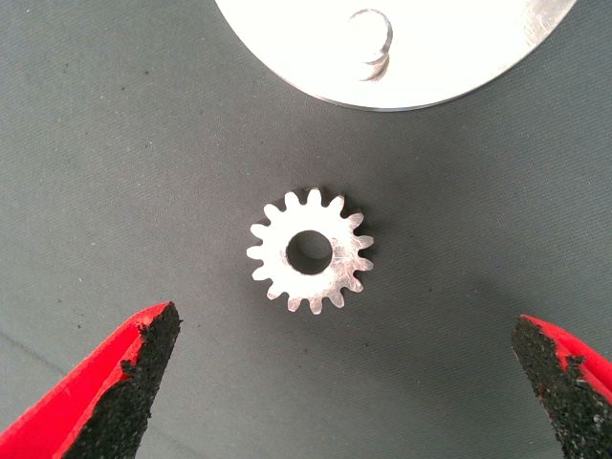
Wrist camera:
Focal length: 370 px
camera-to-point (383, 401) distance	15.2 centimeters.
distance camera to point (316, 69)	13.1 centimeters.
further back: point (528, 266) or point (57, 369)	Point (57, 369).
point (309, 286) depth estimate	12.3 centimeters.
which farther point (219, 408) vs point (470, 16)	Point (219, 408).
